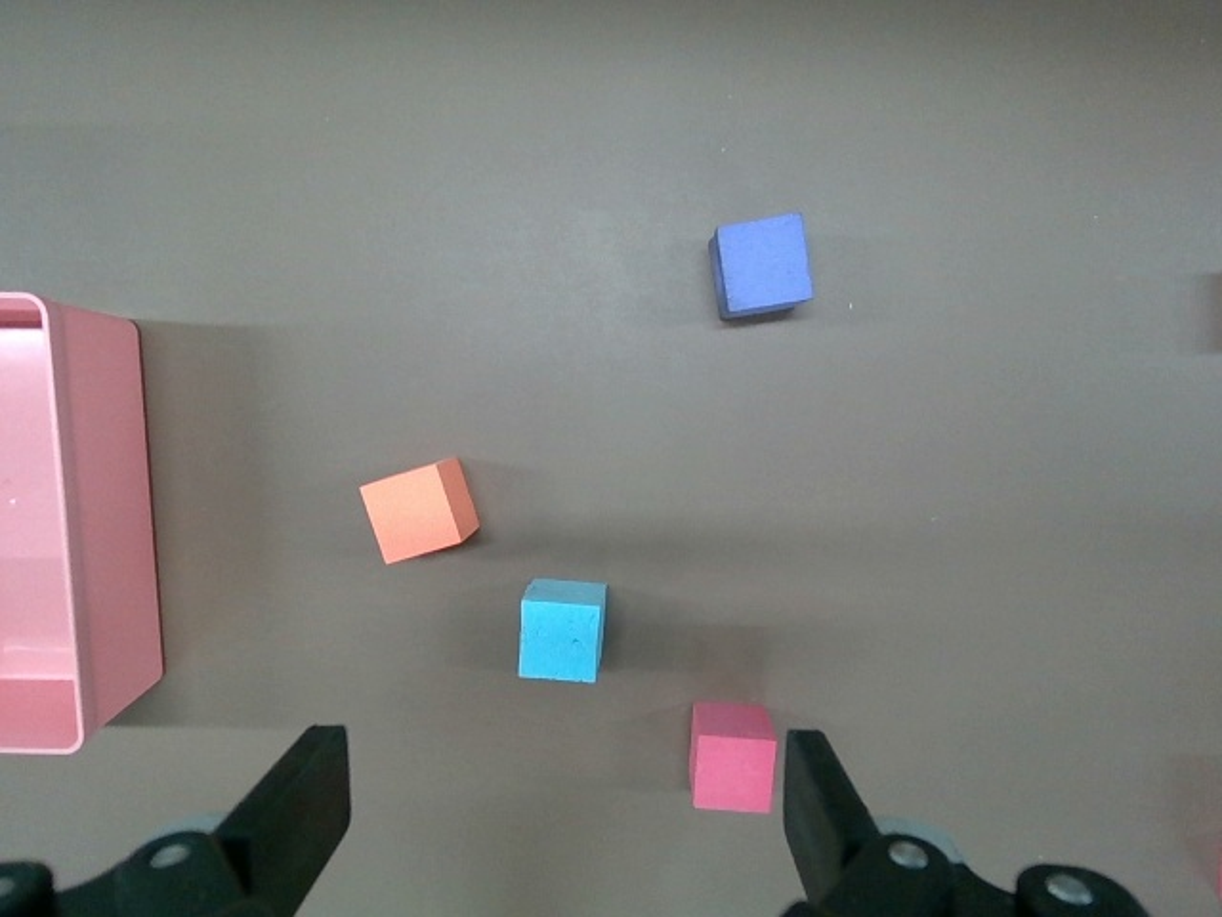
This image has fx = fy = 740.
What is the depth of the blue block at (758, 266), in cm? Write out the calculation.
Physical size: about 6.3 cm
Edges: (714, 274), (807, 259)
Size in pixels = sqrt((807 - 714)^2 + (274 - 259)^2) = 94 px
Depth = focal length * physical size / size in pixels = 740 * 6.3 / 94 = 49.6 cm
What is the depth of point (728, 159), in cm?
55.2
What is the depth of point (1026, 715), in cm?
60.0
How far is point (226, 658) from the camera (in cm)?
62.0
